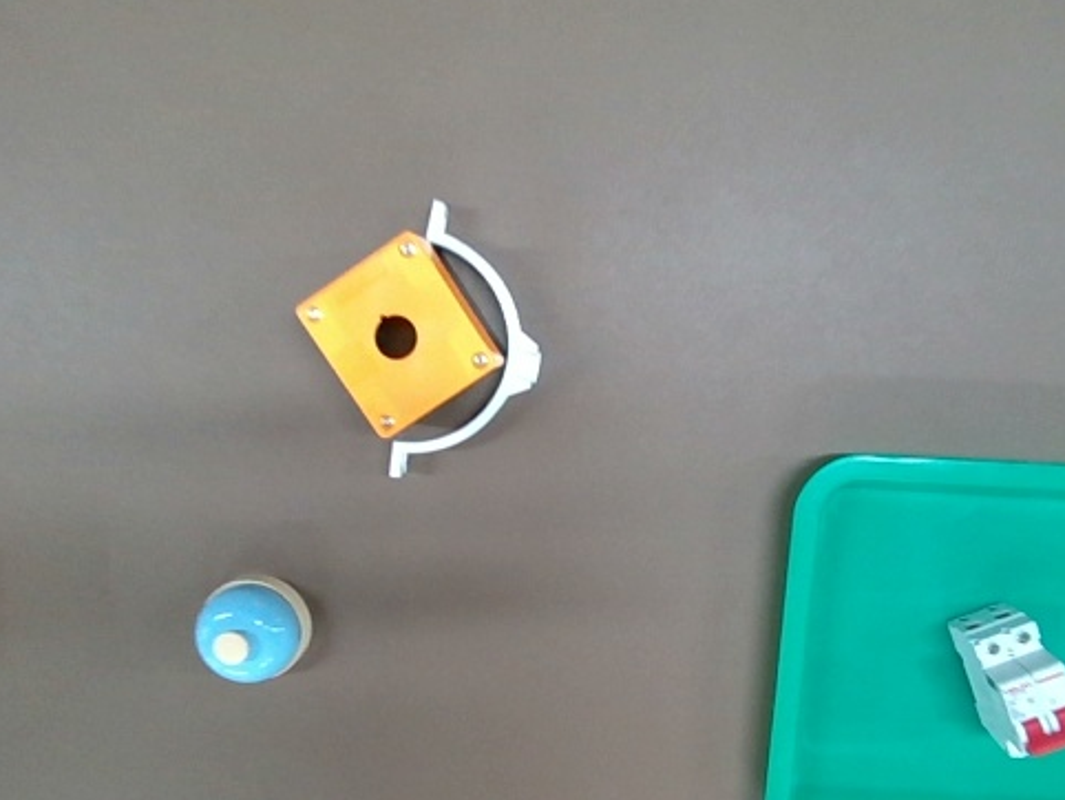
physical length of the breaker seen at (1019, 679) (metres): 0.086
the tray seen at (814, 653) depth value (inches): 20.6
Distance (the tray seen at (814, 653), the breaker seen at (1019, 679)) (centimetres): 11.5
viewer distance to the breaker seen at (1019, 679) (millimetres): 454
